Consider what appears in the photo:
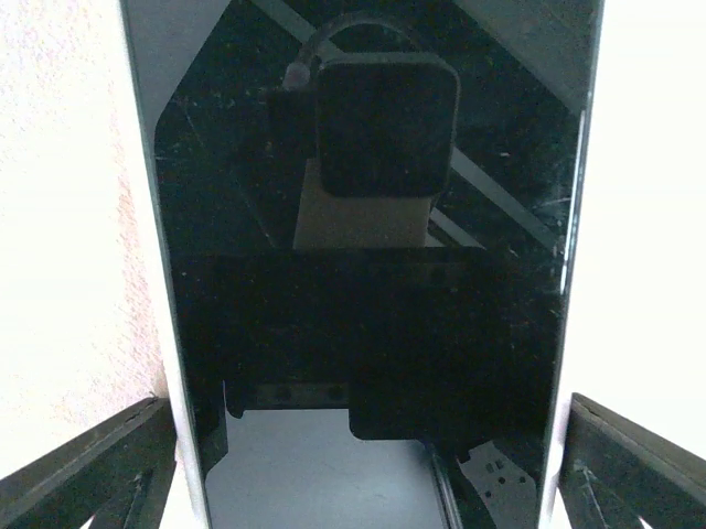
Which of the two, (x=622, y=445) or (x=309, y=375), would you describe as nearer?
(x=622, y=445)

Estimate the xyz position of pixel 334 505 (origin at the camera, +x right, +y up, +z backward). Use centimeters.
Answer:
(-0.5, -5.6, -9.9)

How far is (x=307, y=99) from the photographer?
76 millimetres

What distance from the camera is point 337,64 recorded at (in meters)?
0.074

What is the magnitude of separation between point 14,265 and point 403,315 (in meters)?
0.078

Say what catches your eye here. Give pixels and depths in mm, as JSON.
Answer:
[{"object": "dark screen", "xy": [364, 331], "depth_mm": 87}]

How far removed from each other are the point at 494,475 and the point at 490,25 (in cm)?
9.0

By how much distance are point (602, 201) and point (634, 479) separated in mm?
47

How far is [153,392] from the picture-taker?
9.4cm

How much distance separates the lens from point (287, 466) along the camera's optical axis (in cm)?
9.6

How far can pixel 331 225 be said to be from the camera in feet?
0.268

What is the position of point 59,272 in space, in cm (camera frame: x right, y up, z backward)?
(-5.9, -0.1, -8.6)

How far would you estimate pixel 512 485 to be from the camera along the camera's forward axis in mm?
94

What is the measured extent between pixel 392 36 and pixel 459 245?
0.039m

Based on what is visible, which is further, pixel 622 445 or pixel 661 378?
pixel 661 378

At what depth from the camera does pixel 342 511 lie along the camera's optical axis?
10.0 centimetres

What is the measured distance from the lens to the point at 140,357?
91mm

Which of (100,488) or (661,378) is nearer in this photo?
(100,488)
